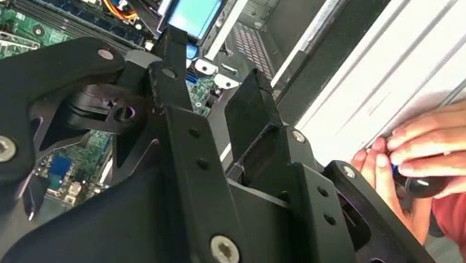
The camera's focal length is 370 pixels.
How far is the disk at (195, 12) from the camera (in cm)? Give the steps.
True size ≈ 2.2 cm
Edge pixels: (178, 3), (212, 21)
Size in the image = √((212 − 178)² + (21 − 3)²) = 38 px
Distance from the camera = focal length × true size / size in the image = 370 × 2.2 / 38 = 21.4 cm
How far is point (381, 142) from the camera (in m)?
0.430
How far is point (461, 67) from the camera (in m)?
0.397
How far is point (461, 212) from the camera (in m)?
0.649
